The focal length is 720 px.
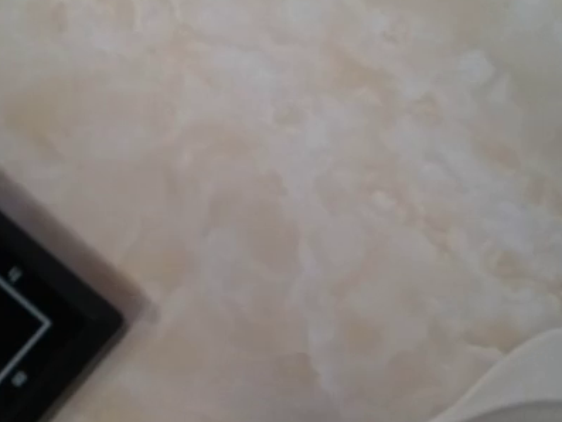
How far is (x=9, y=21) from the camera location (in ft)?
0.75

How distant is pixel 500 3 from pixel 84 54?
15.5 cm

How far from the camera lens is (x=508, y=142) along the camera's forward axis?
9.66 inches

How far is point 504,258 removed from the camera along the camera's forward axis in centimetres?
23.0

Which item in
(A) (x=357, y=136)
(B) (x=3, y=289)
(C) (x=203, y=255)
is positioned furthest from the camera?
(A) (x=357, y=136)

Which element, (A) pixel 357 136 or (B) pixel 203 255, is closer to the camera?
(B) pixel 203 255

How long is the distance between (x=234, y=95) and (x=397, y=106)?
0.181 feet

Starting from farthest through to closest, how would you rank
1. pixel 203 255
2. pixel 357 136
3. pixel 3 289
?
1. pixel 357 136
2. pixel 203 255
3. pixel 3 289

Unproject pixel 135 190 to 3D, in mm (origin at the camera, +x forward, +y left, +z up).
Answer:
(216, 44, 6)

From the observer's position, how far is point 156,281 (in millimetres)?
207

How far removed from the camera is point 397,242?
22.5 centimetres

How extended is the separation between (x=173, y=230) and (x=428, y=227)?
8.0 centimetres

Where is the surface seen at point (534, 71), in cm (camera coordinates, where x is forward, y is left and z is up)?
(25.8, -9.3, 5.1)

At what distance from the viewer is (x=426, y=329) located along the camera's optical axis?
0.22 metres

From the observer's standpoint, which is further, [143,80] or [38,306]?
[143,80]

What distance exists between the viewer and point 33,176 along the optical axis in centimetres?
21.2

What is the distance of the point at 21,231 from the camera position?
189 millimetres

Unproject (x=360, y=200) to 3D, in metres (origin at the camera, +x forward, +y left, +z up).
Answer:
(0.228, -0.025, 0.003)

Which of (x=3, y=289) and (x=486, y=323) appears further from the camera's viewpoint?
(x=486, y=323)

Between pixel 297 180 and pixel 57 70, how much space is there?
8.6cm

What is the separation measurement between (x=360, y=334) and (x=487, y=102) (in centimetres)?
9.7

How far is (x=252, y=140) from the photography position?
8.99 inches

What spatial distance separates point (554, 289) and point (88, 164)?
154 mm
